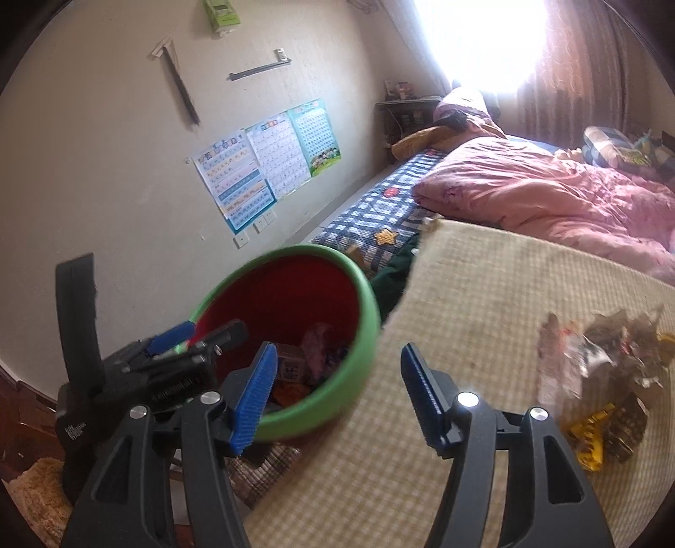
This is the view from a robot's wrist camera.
Estimate the depth separation of the spot at [379, 75] relative to the spot at [416, 321]. No need to be exact.
174 cm
Tell me which of the spot at [477, 418] and the checked mat @ [464, 295] is more distant from the lens.
The checked mat @ [464, 295]
What's the distance from my viewpoint to the spot at [277, 145]? No need to be exact.
152 cm
